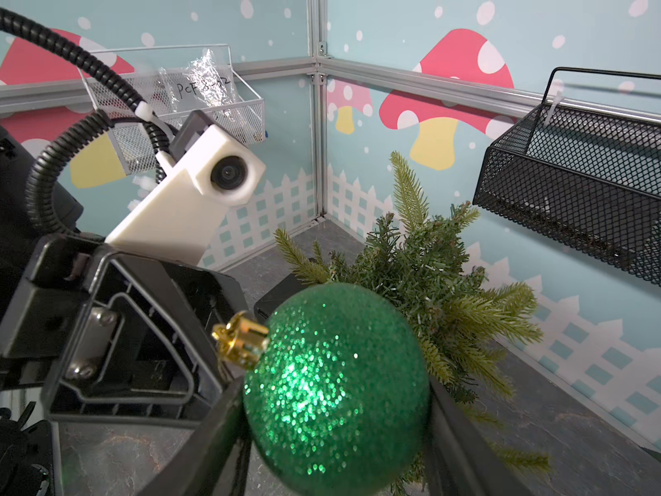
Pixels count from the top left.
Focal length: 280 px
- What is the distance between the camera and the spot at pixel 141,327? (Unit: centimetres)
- 13.6 centimetres
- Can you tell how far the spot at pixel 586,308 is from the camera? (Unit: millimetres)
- 474 millimetres
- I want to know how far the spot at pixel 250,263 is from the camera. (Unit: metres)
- 0.761 metres
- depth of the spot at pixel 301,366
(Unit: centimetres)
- 7.4 centimetres
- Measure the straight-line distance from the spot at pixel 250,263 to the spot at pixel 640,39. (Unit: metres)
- 0.786 metres
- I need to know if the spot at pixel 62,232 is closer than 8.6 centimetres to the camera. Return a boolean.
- false
